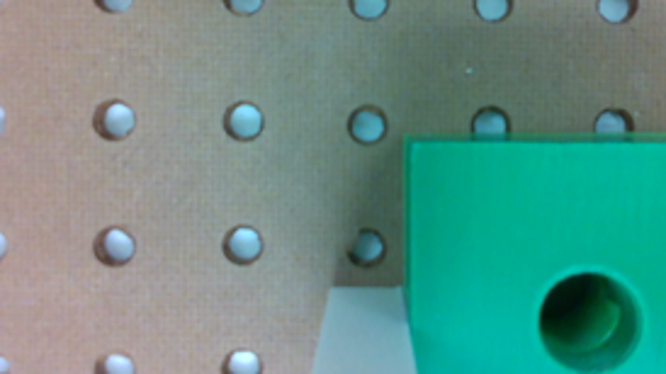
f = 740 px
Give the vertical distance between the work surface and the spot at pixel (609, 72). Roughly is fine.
It's 0 mm up.

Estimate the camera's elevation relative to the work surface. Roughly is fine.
The camera is at 152 mm.

